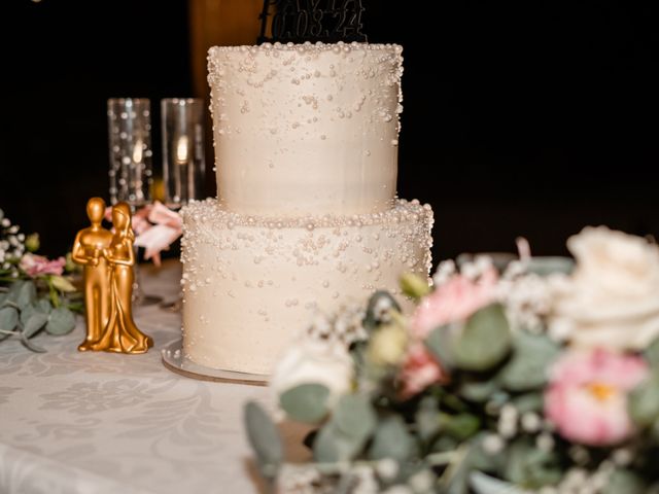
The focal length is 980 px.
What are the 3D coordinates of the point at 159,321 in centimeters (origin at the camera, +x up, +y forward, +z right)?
(-19, 246, -43)

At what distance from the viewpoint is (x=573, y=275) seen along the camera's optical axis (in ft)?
3.60

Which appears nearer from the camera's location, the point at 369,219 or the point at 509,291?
the point at 509,291

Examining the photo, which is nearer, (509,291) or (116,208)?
(509,291)

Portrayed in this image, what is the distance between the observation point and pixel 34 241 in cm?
233

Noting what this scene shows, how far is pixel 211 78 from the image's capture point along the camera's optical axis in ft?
6.59

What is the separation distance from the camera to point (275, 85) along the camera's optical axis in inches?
74.0

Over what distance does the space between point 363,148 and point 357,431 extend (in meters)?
0.93

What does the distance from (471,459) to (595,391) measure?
198 mm

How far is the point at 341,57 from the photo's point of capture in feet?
6.16

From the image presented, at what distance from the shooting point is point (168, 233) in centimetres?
238

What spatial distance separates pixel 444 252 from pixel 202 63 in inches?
66.0

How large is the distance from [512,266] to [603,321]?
0.64 feet

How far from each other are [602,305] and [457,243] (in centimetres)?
408

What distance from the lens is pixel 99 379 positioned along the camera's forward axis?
1.95 metres

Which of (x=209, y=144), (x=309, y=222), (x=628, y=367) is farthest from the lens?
(x=209, y=144)

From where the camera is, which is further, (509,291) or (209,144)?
(209,144)

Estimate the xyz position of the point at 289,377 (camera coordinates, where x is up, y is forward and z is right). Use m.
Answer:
(-0.15, 1.15, -0.05)

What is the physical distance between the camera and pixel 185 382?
1.92 meters

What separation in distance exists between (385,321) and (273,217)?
63 centimetres

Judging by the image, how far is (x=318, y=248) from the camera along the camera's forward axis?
1.87 m

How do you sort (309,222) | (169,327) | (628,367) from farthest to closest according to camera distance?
(169,327) > (309,222) > (628,367)

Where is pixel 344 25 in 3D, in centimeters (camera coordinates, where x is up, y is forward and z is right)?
(45, 200, 3)
